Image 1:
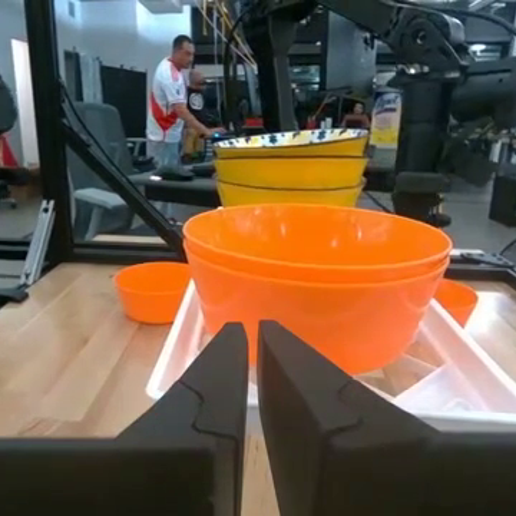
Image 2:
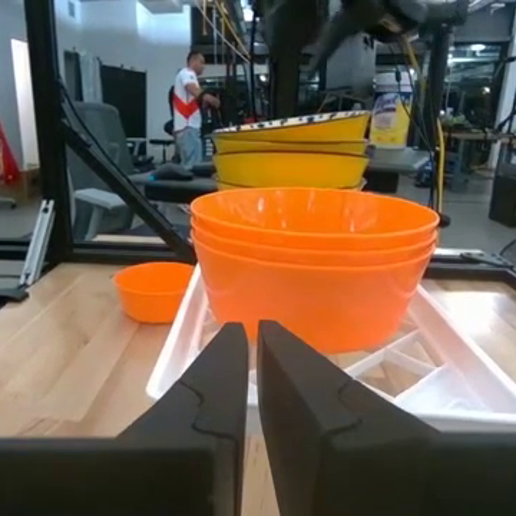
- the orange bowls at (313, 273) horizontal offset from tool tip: 3.0 centimetres to the right
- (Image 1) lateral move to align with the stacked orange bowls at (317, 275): 2.7 centimetres to the right
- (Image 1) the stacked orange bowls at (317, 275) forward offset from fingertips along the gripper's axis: 5.4 centimetres
